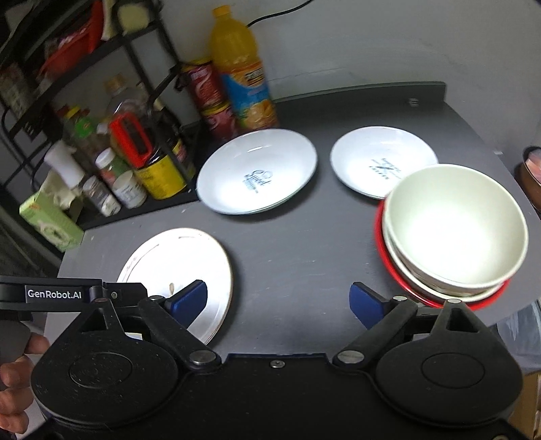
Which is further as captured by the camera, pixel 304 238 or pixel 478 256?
pixel 304 238

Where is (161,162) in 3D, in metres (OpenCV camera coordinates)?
(-0.186, -0.094, 0.357)

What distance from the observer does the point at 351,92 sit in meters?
0.47

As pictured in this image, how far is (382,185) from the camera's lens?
34.5 centimetres

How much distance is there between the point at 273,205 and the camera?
338 mm

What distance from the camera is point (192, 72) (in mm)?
370

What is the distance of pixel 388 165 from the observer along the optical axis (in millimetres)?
366

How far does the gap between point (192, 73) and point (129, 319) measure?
43.3cm

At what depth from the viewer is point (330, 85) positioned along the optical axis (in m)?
0.47

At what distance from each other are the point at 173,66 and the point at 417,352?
0.54m

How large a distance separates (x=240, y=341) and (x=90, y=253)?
0.39m

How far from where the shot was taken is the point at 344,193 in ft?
1.18

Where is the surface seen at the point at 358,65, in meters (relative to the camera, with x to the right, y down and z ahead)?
(0.165, -0.326, 0.427)

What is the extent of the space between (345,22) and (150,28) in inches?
14.00

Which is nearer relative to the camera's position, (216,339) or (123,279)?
(216,339)

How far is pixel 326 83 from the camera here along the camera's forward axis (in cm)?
46.3

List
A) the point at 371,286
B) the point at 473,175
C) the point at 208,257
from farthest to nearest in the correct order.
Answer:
the point at 208,257
the point at 371,286
the point at 473,175

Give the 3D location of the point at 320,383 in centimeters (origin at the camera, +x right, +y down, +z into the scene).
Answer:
(0.9, 3.6, 4.8)

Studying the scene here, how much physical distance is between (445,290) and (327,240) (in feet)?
0.57

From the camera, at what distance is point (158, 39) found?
344 millimetres

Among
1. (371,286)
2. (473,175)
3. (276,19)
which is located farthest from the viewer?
(276,19)

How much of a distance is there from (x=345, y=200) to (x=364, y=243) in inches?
3.00

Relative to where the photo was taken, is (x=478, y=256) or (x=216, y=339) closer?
(x=478, y=256)
